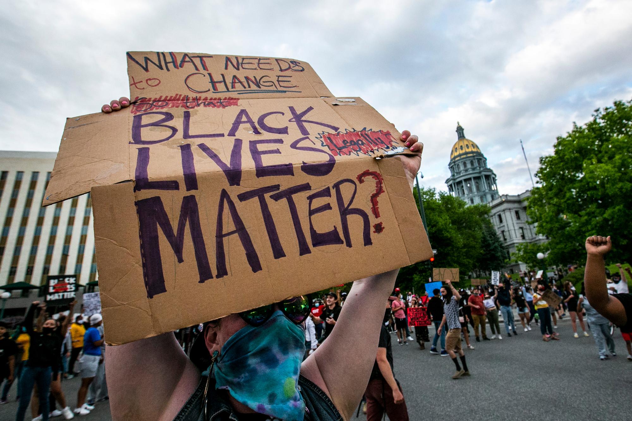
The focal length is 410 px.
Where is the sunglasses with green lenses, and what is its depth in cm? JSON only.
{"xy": [285, 306], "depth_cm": 76.0}
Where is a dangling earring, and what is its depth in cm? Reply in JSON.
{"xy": [208, 380], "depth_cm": 71.4}
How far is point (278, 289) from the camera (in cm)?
67.4
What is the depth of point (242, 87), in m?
0.868
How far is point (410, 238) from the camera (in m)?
0.752
